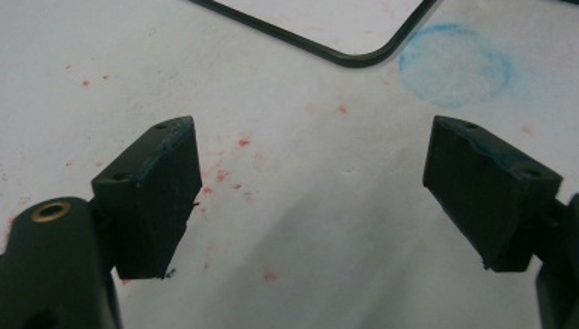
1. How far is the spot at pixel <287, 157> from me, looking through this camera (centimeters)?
The depth is 13.4 cm.
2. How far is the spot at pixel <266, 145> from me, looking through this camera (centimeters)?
The depth is 13.9 cm.
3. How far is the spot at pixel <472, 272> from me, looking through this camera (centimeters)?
The depth is 10.2 cm.
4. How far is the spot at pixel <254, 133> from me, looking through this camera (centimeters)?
The depth is 14.3 cm.
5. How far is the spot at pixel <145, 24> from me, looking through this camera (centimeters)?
The depth is 19.8 cm.
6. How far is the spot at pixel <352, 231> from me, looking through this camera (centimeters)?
The depth is 11.5 cm.
